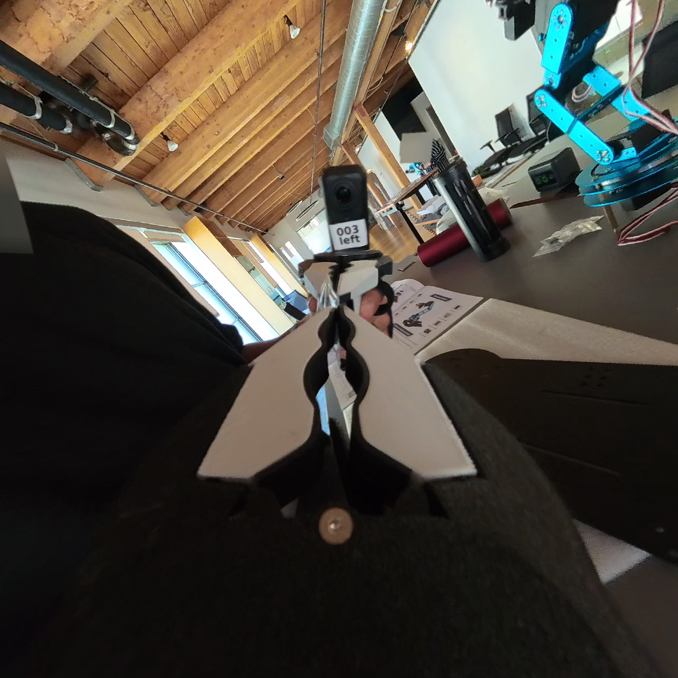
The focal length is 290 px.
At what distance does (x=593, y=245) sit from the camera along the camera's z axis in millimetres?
379

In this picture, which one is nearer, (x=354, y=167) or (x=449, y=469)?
(x=449, y=469)

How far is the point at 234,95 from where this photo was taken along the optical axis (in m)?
3.935

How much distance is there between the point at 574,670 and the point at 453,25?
7123mm

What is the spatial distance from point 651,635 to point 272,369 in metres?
0.208

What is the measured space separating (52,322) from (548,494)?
12.12 inches

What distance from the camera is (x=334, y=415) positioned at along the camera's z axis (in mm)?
476

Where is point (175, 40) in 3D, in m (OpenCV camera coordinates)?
(-1.499, -2.739, 2.713)

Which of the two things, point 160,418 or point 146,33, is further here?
point 146,33

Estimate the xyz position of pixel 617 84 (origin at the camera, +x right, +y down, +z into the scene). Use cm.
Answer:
(32.2, -29.3, 33.8)

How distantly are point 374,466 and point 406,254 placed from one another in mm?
5161

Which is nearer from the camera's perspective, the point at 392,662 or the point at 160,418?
the point at 392,662

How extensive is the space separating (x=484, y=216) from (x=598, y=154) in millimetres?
173

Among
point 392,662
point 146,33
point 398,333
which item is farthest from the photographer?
point 146,33

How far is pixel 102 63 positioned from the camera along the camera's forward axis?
8.030 ft

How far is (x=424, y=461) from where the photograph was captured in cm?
6.6

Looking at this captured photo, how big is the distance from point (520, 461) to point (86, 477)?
0.240 metres

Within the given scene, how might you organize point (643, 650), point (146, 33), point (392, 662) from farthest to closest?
point (146, 33) → point (643, 650) → point (392, 662)

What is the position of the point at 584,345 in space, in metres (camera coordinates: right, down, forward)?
(0.226, 0.007, 0.269)

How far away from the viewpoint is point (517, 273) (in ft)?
1.472

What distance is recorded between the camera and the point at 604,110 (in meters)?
2.417

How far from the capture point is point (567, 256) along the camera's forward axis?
0.399m

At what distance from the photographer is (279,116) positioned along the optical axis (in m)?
5.002
